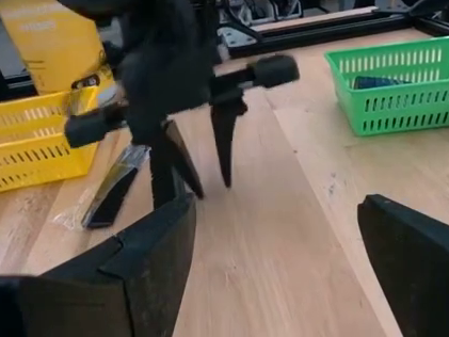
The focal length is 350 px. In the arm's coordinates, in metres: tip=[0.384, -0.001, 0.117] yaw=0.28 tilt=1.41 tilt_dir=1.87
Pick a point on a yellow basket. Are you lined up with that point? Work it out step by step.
Yellow basket: at (2, 150)
Going straight down, the gripper lands: below the image
Gap right in the image ≈ -0.237 m
Gap up in the image ≈ 0.181 m
Image right, in the arm's axes = (cos(yaw), sin(yaw)) = (cos(0.28), sin(0.28)) = (0.961, 0.276)
Image up, in the arm's axes = (-sin(yaw), cos(yaw)) = (-0.276, 0.961)
Move = gap right · image right + gap up · image up = -0.237 · (0.961, 0.276) + 0.181 · (-0.276, 0.961) = (-0.278, 0.109) m
New position = tip + move = (0.384, -0.001) + (-0.278, 0.109) = (0.106, 0.108) m
Distance to move = √((-0.278)² + 0.109²) = 0.299 m
Lined up (within 0.02 m)? 0.299 ≥ 0.02, so no
